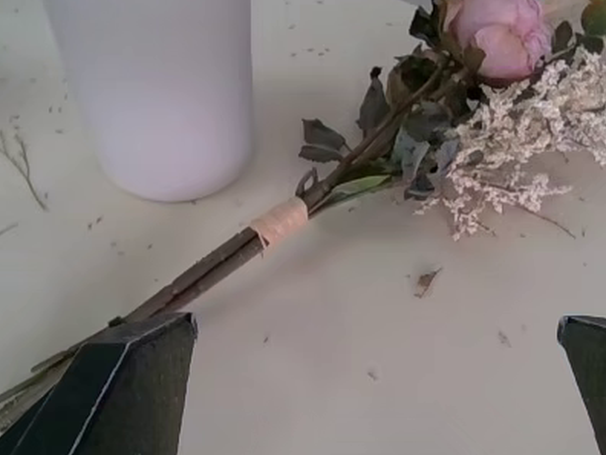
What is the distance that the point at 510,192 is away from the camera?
0.895 feet

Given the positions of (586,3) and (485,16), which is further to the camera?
(586,3)

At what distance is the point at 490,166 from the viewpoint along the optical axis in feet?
0.836

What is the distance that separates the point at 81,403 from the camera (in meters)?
0.067

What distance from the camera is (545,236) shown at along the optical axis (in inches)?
10.83

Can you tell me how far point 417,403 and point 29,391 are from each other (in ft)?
0.446

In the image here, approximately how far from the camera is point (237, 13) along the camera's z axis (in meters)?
0.236

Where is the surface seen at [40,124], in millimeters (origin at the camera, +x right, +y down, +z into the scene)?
(-129, -50, 308)

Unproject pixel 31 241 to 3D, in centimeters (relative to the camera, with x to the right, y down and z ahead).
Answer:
(-11.4, 0.6, 26.1)

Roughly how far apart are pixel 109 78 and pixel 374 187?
0.109m

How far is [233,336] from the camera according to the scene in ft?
0.768

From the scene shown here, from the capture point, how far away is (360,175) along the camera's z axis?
251 millimetres

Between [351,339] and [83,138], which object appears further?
[83,138]

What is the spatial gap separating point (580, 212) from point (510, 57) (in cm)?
9.5

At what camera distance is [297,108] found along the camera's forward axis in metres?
0.323

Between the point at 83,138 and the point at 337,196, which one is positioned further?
the point at 83,138

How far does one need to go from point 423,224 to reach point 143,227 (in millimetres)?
125

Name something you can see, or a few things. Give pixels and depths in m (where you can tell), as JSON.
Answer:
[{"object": "rose bouquet", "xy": [461, 120]}, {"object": "rounded vase", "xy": [144, 43], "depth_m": 0.219}]
